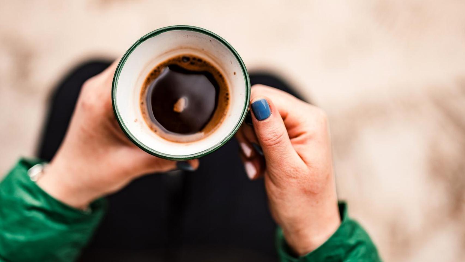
For my lab report, what is the width of the coffee cup @ 177,107?
A: 15.7in B: 7.3in C: 3.3in
-> C
